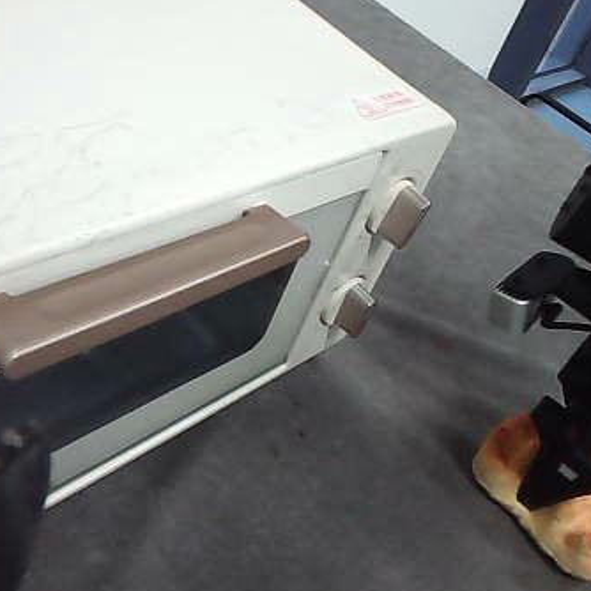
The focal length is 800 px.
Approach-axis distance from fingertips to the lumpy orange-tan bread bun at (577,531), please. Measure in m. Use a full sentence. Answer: The forward offset of the lumpy orange-tan bread bun at (577,531) from the gripper's fingertips along the tool axis is 0.273 meters.
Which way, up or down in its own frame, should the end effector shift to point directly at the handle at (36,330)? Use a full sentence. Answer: In the gripper's own frame, pointing straight at the handle at (36,330) requires the gripper to move down.
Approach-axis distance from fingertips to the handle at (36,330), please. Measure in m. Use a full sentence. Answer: The forward offset of the handle at (36,330) from the gripper's fingertips along the tool axis is 0.117 meters.
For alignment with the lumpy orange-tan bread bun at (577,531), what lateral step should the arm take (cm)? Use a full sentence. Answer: Taken left-right from the claw, the lumpy orange-tan bread bun at (577,531) is located 14.1 centimeters right.
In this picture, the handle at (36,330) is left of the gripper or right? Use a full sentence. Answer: Horizontally, the handle at (36,330) is offset from the gripper to the left.
